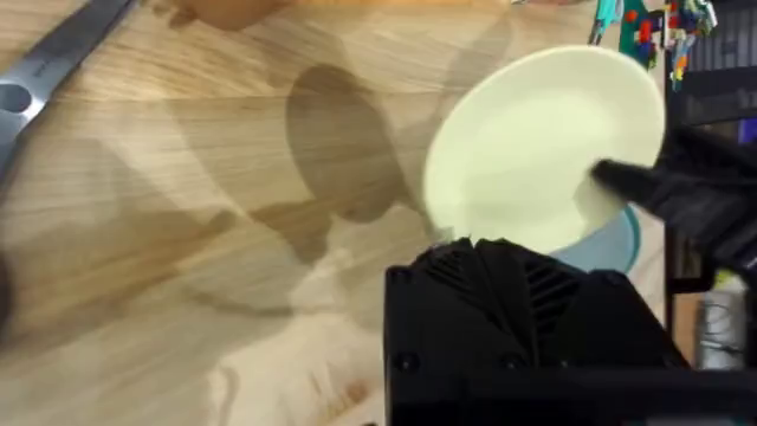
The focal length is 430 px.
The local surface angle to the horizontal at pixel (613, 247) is 80°.
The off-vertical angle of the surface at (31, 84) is 84°.
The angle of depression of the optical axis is 45°.
